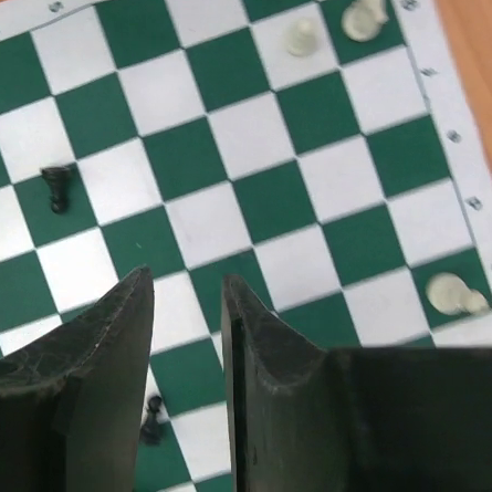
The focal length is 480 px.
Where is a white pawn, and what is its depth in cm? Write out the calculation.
Pixel: (366, 13)
Opposite edges: (352, 4), (381, 26)
Span in the image = sqrt((381 - 352)^2 + (26 - 4)^2) = 36 px
True span: about 1.9 cm
Depth = focal length * true span / span in the image = 480 * 1.9 / 36 = 25.3 cm
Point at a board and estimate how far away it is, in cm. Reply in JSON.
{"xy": [279, 168], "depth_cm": 25.1}
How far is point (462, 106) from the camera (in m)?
0.247
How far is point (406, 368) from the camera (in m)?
0.033
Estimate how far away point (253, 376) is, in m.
0.070
